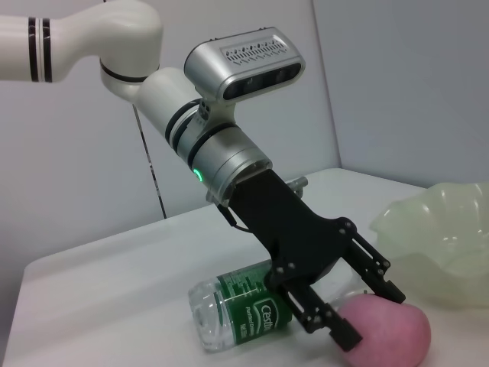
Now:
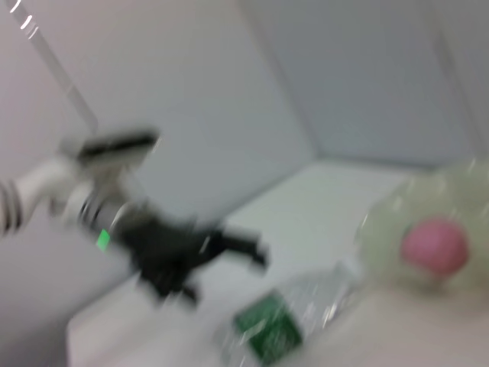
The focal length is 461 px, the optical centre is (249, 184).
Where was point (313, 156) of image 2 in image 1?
[328, 164]
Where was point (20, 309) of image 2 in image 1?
out of view
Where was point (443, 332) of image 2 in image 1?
[458, 339]
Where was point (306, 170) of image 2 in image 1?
[317, 176]
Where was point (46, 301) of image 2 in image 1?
[14, 234]
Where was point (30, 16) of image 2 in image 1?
out of view
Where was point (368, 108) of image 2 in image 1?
[403, 120]
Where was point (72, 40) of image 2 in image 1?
out of view
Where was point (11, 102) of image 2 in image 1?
[39, 17]
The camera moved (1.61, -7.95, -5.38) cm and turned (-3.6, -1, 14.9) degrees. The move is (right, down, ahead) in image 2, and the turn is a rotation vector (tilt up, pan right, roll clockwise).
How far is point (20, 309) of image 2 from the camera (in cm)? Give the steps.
Match in image 1: out of view, so can't triangulate
Depth ≈ 81.9 cm
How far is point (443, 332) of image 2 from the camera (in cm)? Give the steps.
Match in image 1: (458, 339)
Lens distortion: small
With the camera's turn undone = (458, 339) rotated by (3.6, 1, -14.9) degrees = (493, 250)
Shift in y = 250 − 332 = -82 px
Pixels from centre = 250 − 184 = 66 px
Depth = (focal length × move down − pixels from centre × move ahead) / shift = (461 × (-7.95) − 66 × (-5.38)) / (-82) = (-3664.95 − (-355.08)) / (-82) = -3309.87 / (-82) = 40.4 cm
